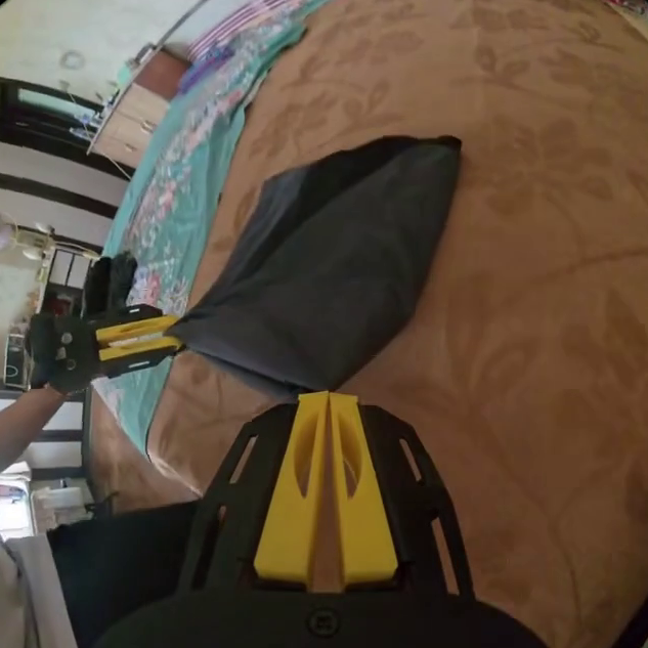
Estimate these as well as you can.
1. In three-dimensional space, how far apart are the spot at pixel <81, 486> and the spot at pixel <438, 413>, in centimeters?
453.9 centimeters
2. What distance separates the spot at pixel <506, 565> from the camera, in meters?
0.166 meters
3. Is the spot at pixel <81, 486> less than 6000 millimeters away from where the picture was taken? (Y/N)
Y
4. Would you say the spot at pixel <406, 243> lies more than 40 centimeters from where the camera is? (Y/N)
N
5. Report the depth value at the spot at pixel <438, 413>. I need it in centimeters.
25.0 centimeters
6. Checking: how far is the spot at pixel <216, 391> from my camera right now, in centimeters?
43.7 centimeters
